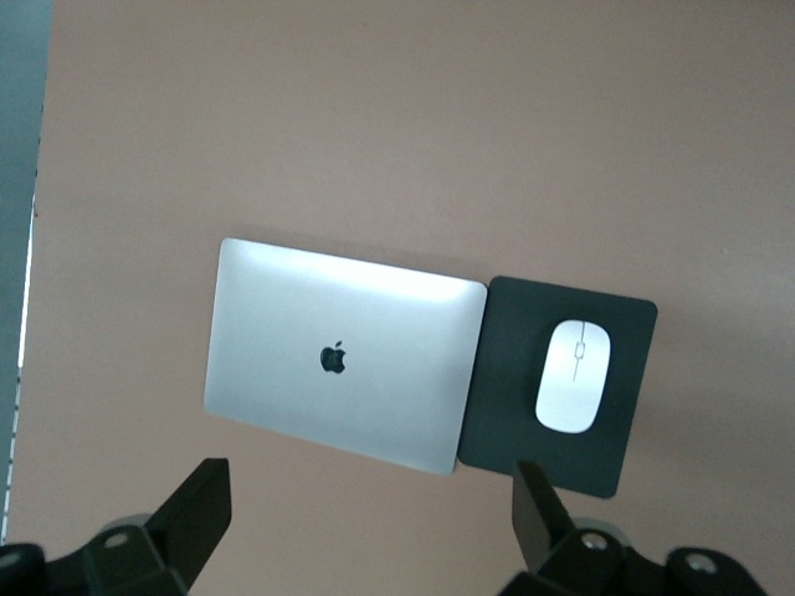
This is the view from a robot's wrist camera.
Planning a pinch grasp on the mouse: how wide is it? 5.9 centimeters.
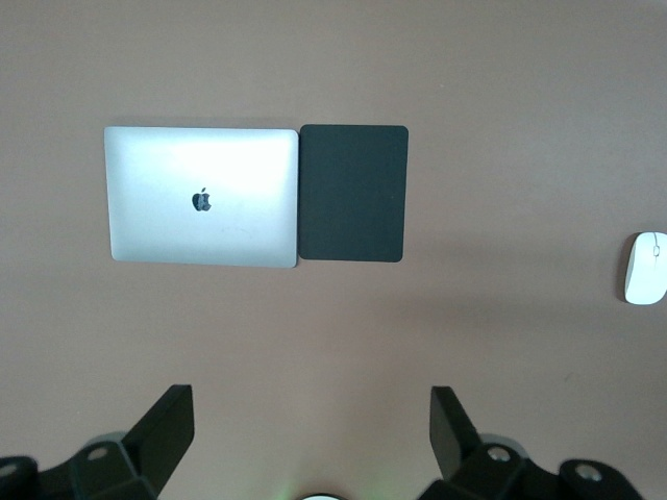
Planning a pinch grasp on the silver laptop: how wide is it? 20.9 centimeters.
